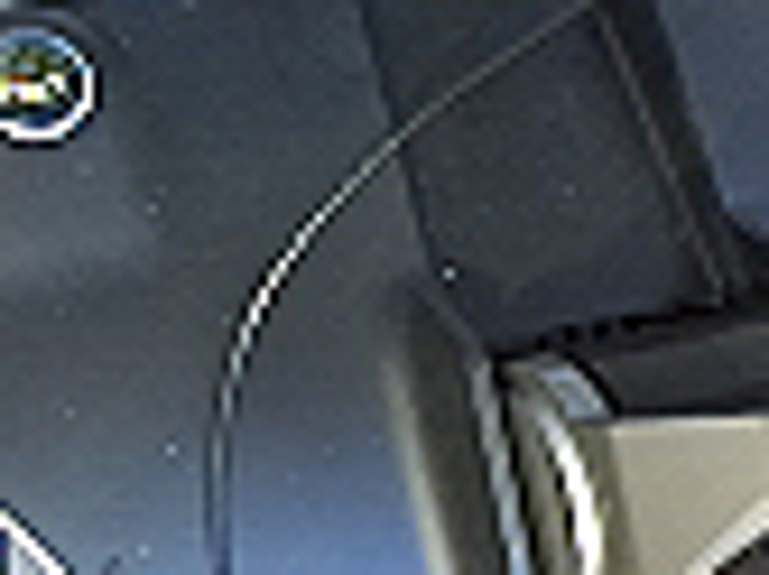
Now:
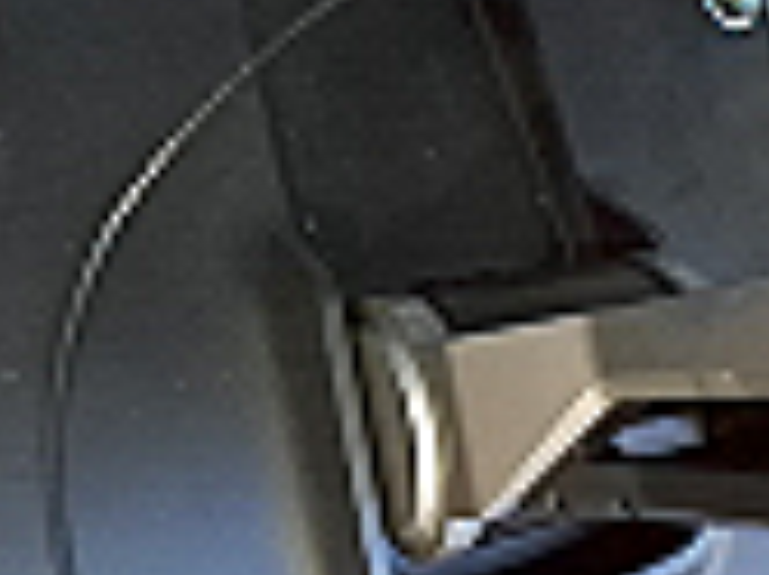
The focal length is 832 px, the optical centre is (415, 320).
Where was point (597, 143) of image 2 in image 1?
[743, 170]
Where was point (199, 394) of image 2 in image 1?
[350, 458]
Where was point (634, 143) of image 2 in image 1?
out of view
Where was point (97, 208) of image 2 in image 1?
[246, 283]
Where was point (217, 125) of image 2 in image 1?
[356, 183]
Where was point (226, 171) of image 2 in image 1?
[367, 230]
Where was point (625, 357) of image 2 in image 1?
out of view
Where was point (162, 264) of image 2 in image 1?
[309, 329]
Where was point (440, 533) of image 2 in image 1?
out of view
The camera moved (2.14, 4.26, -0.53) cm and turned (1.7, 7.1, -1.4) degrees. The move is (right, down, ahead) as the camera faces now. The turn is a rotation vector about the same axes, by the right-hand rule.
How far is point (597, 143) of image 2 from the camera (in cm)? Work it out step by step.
Same point in image 1: (743, 170)
Lens distortion: small
Corrected for the turn = (743, 170) rotated by (-1.7, -7.1, 1.4) degrees = (631, 207)
Parallax in y = 207 - 143 = 64 px
Pixels from centre = 207 - 320 = -113 px
Depth = (focal length × move down - pixels from centre × move ahead) / parallax = (832 × 4.26 - (-113) × (-0.53)) / 64 = (3544.32 - 59.89) / 64 = 3484.43 / 64 = 54.4 cm
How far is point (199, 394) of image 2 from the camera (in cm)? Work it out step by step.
Same point in image 1: (350, 458)
Lens distortion: small
Corrected for the turn = (350, 458) rotated by (-1.7, -7.1, 1.4) degrees = (240, 483)
Parallax in y = 483 - 394 = 89 px
Pixels from centre = 483 - 320 = 163 px
Depth = (focal length × move down - pixels from centre × move ahead) / parallax = (832 × 4.26 - 163 × (-0.53)) / 89 = (3544.32 - (-86.39)) / 89 = 3630.71 / 89 = 40.8 cm
